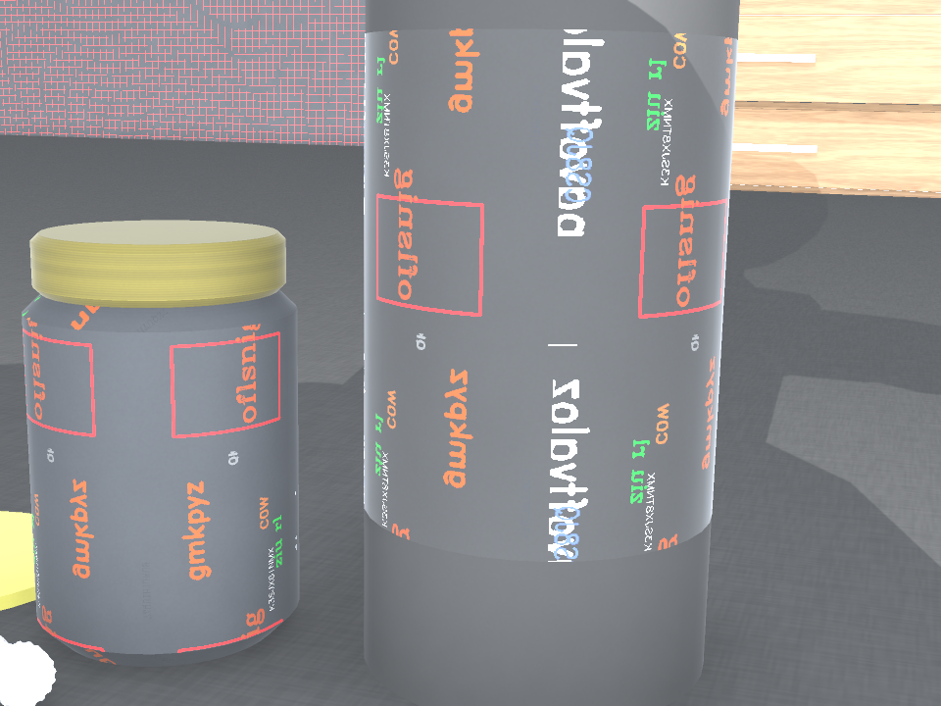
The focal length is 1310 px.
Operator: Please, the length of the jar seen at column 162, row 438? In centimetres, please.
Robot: ~11.4 cm
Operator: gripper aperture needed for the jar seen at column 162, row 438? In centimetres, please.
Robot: ~6.6 cm
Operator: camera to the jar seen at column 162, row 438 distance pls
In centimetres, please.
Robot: ~31.1 cm
